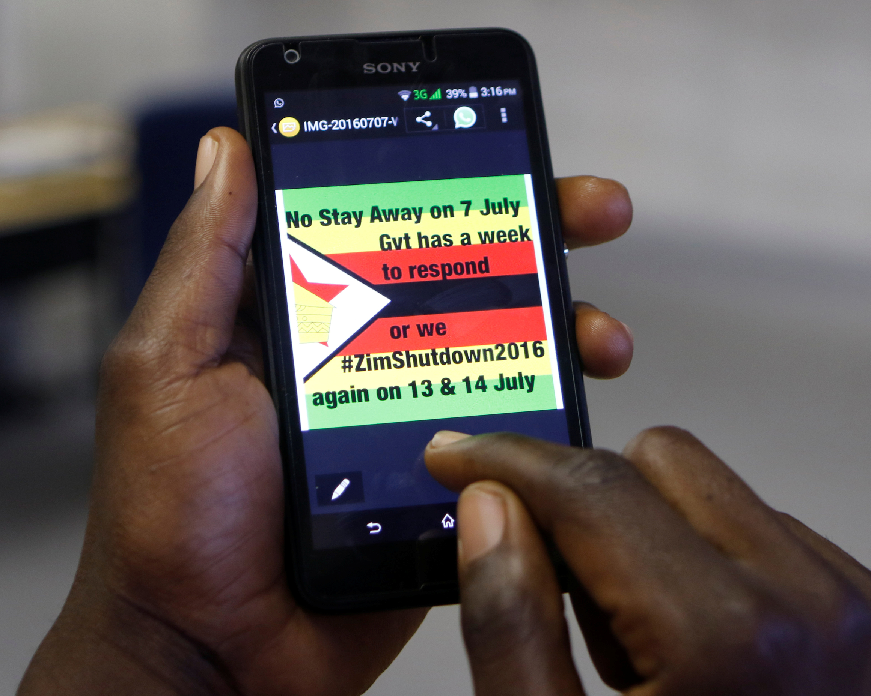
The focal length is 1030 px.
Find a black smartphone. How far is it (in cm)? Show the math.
Pixel: (401, 290)
Edge pixels: (393, 607), (410, 33)
Apparent span = √((410 − 393)² + (607 − 33)²) = 574 px
True span ≈ 13.5 cm
Distance from the camera = focal length × true span / apparent span = 1030 × 13.5 / 574 = 24.2 cm
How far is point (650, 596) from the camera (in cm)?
17.3
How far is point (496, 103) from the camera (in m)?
0.25
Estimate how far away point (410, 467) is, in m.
0.23
